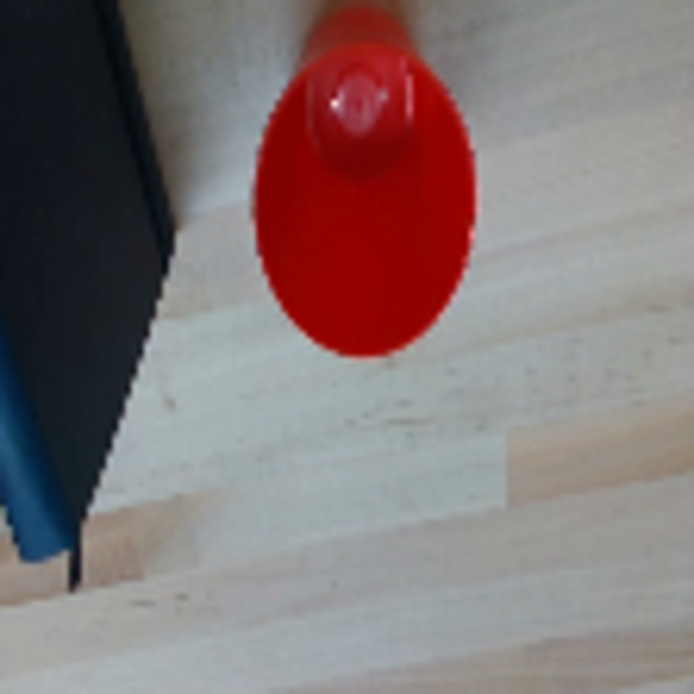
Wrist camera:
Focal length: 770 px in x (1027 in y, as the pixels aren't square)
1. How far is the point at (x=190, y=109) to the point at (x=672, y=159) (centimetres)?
21.1
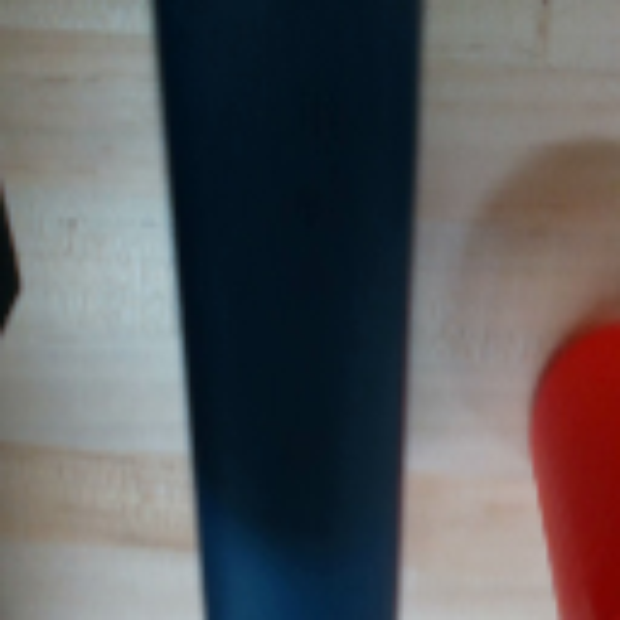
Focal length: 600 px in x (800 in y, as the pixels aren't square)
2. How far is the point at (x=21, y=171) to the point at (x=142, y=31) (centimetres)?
4.9
